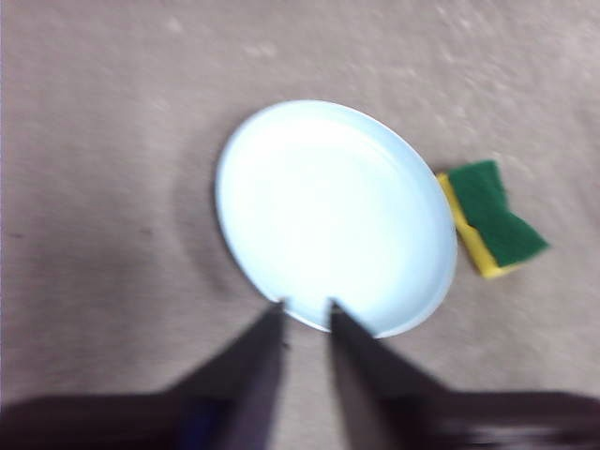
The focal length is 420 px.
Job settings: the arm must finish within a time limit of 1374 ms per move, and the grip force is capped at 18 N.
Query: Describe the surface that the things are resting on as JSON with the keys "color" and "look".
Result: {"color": "greyish brown", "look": "mottled"}
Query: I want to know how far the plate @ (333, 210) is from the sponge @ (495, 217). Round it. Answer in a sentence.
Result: I get 15 cm.
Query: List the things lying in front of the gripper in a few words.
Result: A white plate and a green-and-yellow sponge
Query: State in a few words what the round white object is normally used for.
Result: Serving or holding food
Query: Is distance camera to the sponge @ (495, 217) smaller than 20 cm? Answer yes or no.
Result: No
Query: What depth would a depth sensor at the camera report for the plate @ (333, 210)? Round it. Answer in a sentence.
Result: I'd say 35 cm.
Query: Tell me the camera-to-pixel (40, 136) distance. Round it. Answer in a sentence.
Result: It's roughly 29 cm from the lens.
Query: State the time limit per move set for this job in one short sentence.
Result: The time limit per move is 1374 ms.
